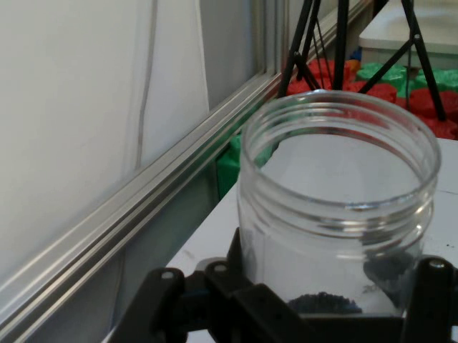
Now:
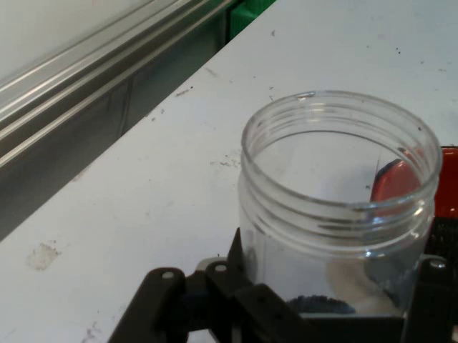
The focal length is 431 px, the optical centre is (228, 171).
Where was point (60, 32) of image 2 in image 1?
[54, 220]
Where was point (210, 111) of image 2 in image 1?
hidden
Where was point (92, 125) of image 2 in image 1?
[88, 292]
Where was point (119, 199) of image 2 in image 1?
out of view
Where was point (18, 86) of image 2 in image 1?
[12, 286]
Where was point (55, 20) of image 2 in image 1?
[49, 211]
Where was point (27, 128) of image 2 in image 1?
[18, 329]
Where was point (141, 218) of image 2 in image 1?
out of view
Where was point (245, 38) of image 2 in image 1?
[221, 212]
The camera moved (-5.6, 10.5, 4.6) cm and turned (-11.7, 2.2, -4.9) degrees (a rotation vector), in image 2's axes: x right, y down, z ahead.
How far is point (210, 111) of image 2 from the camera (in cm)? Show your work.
In image 1: hidden, so can't triangulate
Estimated depth ≈ 45.4 cm
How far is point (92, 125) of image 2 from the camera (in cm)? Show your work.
In image 1: (88, 292)
Lens distortion: small
With the camera's turn undone = (88, 292) rotated by (11.7, -2.2, 4.9) degrees = (68, 189)
Shift in y = 189 - 125 = 64 px
Pixels from centre = 189 - 171 = 18 px
Depth = (focal length · move down - pixels from centre · move ahead) / shift = (431 · 10.5 - 18 · 4.6) / 64 = (4525.5 - 82.8) / 64 = 4442.7 / 64 = 69.4 cm
